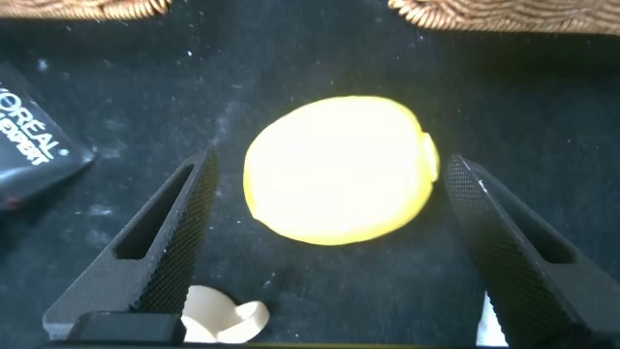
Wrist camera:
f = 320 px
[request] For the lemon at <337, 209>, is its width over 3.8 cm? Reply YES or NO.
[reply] YES
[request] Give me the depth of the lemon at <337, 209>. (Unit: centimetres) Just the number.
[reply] 11.7
